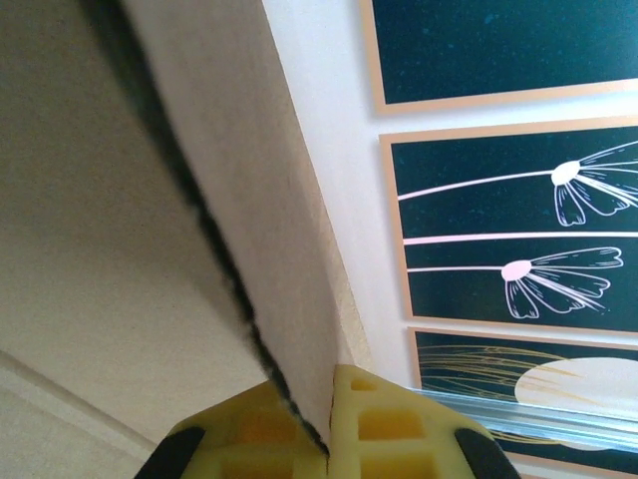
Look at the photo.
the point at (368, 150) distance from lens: 41.5cm
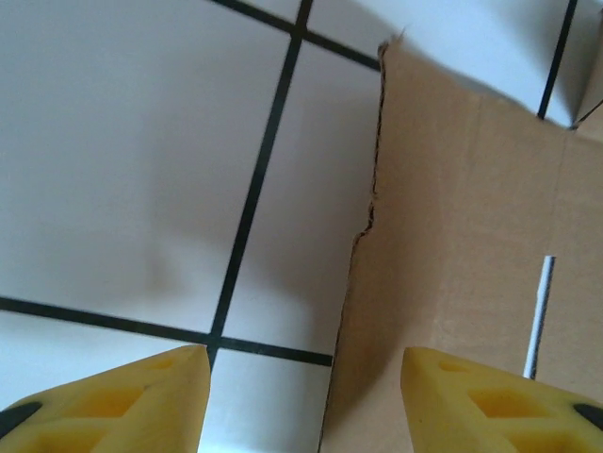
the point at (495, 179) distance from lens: 14.0cm
